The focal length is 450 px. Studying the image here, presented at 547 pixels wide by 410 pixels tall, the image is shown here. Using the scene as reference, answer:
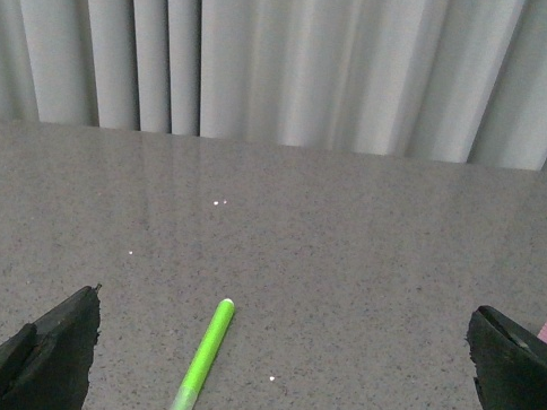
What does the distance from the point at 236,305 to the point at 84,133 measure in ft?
1.50

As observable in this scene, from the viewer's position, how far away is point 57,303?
396 millimetres

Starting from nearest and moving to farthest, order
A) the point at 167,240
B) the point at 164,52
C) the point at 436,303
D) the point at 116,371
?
1. the point at 116,371
2. the point at 436,303
3. the point at 167,240
4. the point at 164,52

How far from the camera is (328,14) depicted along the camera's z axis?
0.63 m

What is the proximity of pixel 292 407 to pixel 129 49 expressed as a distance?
558mm

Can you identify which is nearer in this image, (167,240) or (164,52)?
(167,240)

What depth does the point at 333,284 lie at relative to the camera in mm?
455

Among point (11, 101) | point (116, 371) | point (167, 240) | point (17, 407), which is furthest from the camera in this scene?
point (11, 101)

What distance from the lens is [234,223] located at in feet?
1.75

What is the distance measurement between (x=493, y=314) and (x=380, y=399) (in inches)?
11.09

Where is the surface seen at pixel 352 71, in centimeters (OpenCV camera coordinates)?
(11.7, -19.9, 68.6)

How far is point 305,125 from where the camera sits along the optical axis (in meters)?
0.72

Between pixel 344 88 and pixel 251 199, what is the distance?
248 mm

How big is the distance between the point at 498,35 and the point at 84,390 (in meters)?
0.68

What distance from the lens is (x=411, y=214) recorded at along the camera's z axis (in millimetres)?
585

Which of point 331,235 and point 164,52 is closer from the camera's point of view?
point 331,235

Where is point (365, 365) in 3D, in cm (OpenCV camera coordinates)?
(7.5, 13.1, 37.2)

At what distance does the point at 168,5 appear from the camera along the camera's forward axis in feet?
2.02

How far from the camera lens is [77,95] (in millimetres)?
717

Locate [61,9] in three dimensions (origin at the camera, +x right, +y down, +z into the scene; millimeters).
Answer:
(-310, -287, 639)

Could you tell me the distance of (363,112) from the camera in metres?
0.71

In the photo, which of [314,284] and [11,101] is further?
[11,101]

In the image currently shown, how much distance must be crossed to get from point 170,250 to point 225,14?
34.8 cm
